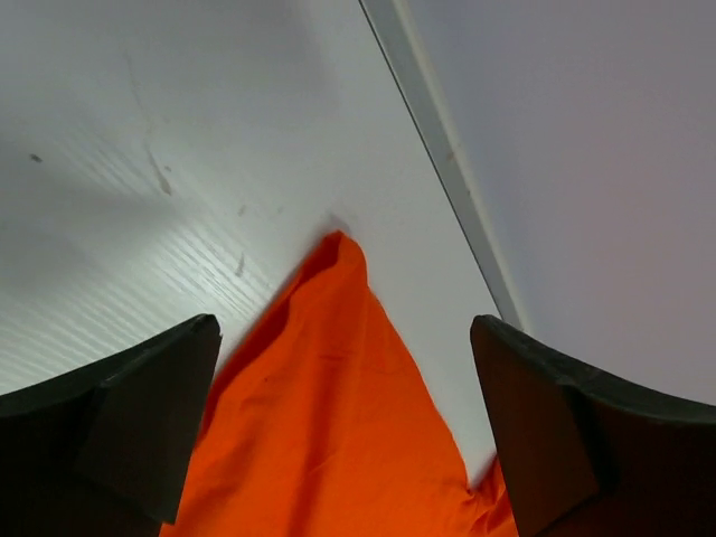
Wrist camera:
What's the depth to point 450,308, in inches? Depth: 13.7 in.
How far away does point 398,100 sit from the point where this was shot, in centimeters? I'd estimate 24.9 cm.
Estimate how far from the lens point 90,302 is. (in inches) Roughly 6.3 in from the viewpoint.
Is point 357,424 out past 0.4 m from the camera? No.
